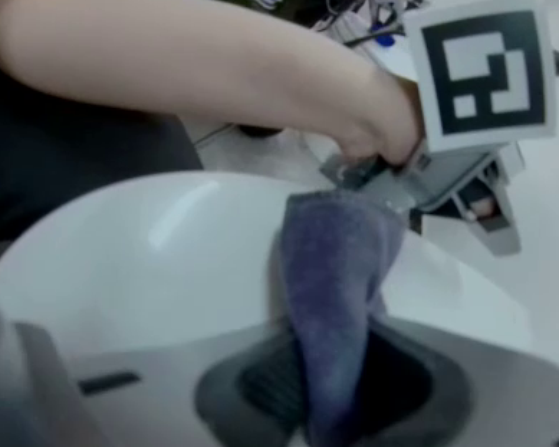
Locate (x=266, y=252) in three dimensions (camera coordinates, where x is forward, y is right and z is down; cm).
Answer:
(11.4, -0.7, 1.5)

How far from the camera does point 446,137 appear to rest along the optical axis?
76mm

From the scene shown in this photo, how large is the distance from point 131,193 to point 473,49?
16.3 cm

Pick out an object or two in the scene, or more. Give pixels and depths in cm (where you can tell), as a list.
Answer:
- cloth (334, 293): 8.6 cm
- lid (117, 263)

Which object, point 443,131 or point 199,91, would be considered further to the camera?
point 199,91

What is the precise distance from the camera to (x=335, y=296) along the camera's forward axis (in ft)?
0.280

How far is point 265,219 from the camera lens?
119 mm

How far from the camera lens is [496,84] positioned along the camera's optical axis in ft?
0.164

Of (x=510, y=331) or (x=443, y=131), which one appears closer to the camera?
(x=443, y=131)

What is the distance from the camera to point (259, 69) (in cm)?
9.9

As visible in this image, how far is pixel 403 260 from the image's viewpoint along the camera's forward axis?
0.150m

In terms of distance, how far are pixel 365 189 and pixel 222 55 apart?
0.127m

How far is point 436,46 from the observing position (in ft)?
0.192

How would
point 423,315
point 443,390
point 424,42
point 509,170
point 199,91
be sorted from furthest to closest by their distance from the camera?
1. point 509,170
2. point 423,315
3. point 199,91
4. point 424,42
5. point 443,390

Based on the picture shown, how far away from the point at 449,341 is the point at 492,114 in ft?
0.320

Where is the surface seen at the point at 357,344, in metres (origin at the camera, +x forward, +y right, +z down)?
(0.079, 0.029, 0.050)

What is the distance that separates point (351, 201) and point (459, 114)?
0.211 feet

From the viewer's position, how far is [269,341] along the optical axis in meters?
0.083
